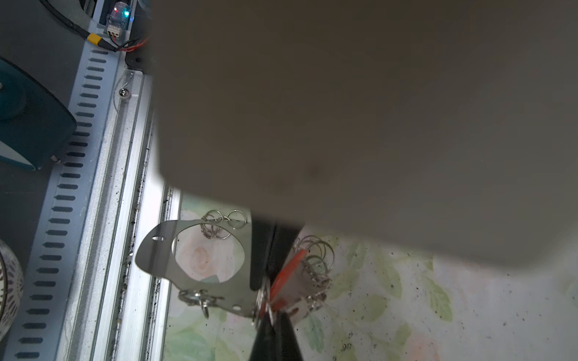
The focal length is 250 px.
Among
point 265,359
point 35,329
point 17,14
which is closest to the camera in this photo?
point 265,359

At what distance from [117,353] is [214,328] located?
8.9 centimetres

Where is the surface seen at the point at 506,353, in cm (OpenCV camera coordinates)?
(26.7, 19.9, 31.7)

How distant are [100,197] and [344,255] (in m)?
0.273

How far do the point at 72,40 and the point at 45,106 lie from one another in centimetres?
12.8

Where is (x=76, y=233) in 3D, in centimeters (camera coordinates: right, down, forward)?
(-21.1, 4.8, 23.1)

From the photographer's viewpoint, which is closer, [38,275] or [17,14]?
[38,275]

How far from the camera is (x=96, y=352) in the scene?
0.214m

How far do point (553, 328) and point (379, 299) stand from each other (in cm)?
25.2

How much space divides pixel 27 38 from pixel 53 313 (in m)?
0.280

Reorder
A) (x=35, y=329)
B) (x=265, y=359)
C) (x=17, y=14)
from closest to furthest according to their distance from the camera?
1. (x=265, y=359)
2. (x=35, y=329)
3. (x=17, y=14)

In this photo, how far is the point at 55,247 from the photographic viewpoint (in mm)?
224

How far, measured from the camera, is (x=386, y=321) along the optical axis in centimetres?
28.8

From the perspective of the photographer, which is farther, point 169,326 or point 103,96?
point 103,96

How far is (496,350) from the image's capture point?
1.032 feet

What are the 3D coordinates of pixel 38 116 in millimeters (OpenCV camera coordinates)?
(-211, -51, 195)

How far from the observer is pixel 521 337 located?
12.92 inches

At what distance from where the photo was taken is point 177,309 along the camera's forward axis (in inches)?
9.39

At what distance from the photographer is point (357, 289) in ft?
0.946

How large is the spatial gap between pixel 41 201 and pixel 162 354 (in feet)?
0.605

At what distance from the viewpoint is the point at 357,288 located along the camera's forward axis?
289 mm

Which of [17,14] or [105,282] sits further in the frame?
[17,14]

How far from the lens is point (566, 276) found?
14.58 inches
